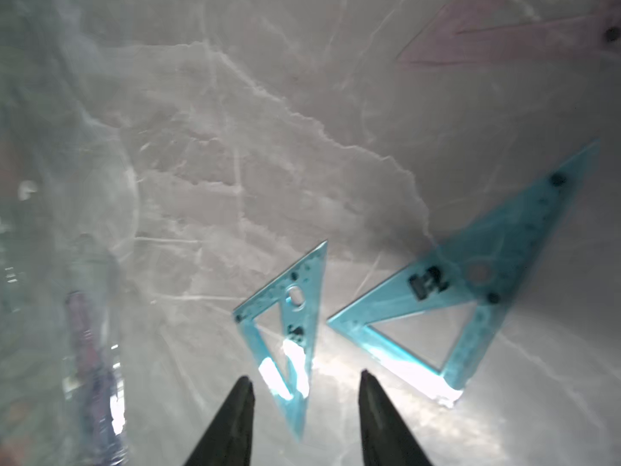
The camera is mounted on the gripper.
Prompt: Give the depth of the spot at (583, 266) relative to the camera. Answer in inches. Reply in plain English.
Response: The spot at (583, 266) appears at a camera distance of 4.4 inches.

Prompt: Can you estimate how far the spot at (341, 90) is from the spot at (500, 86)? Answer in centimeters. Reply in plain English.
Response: The Euclidean distance from the spot at (500, 86) to the spot at (341, 90) measures 6.6 centimeters.

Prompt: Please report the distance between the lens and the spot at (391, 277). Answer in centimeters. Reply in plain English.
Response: The spot at (391, 277) is at a depth of 14.0 centimeters.

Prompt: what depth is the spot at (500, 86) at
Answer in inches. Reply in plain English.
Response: The spot at (500, 86) lies at roughly 4.6 inches from the camera.

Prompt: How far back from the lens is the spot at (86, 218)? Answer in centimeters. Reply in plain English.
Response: In this image, the depth of the spot at (86, 218) is roughly 23.6 centimeters.

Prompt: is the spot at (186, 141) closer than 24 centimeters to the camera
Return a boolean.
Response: True

